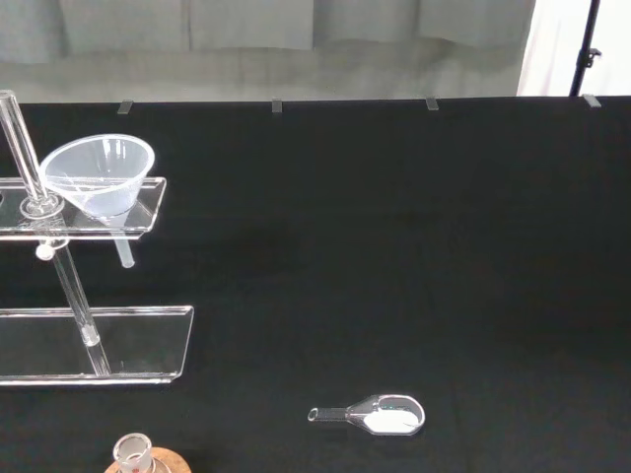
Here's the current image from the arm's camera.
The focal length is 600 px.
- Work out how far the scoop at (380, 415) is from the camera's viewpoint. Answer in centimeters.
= 56.0
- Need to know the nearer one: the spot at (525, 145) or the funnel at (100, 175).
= funnel at (100, 175)
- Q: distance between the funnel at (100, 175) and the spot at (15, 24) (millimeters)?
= 831
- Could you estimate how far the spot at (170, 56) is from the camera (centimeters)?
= 129.7
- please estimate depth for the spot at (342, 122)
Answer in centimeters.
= 98.9
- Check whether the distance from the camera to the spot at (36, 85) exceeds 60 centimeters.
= yes
